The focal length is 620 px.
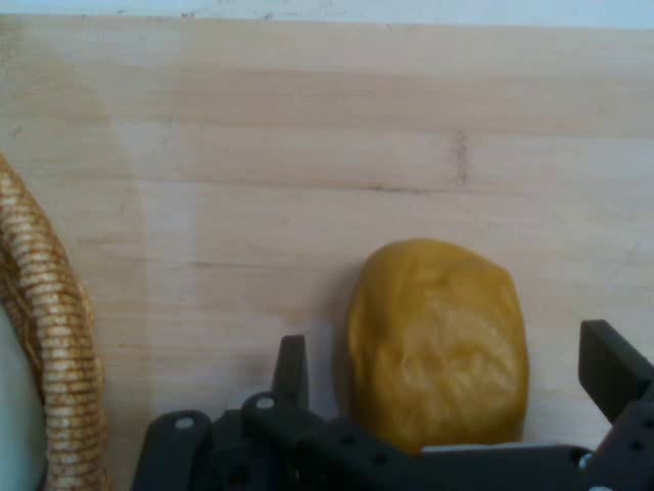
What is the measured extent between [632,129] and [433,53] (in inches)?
3.22

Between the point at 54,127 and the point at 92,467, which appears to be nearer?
the point at 92,467

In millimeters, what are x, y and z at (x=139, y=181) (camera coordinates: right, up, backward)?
(-73, 24, -240)

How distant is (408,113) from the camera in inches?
9.58

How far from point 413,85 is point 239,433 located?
6.44 inches

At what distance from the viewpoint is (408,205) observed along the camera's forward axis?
0.776 ft

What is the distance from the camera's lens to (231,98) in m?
0.24

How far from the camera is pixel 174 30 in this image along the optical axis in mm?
251

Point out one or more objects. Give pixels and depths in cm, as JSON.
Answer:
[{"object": "wicker basket", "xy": [56, 339], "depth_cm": 16.0}, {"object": "wooden cutting board", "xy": [308, 153], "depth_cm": 24.1}]

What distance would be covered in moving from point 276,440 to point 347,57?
172 millimetres

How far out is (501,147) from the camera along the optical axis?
0.24 metres

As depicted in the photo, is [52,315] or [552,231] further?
[552,231]

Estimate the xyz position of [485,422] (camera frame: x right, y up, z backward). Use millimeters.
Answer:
(44, -50, -173)

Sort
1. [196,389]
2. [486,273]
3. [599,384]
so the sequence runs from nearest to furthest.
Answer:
[599,384]
[486,273]
[196,389]

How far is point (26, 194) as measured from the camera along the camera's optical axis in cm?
17.1

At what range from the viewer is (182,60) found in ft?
0.81

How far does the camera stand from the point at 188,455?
111mm

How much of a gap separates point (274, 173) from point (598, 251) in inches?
4.94
